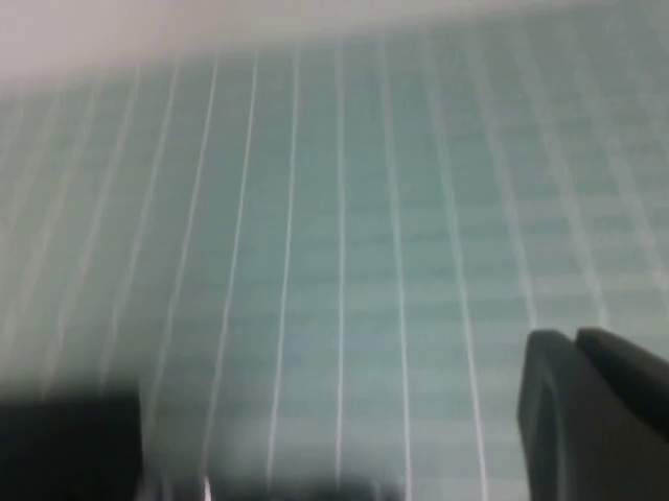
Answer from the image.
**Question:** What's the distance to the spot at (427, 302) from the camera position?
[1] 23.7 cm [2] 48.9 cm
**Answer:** 2

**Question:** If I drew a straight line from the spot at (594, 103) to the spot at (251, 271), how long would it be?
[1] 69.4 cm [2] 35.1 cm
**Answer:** 2

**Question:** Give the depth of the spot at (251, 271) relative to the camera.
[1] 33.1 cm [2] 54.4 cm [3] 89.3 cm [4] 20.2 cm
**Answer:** 2

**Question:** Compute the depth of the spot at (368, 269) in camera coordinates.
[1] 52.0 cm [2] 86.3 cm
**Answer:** 1

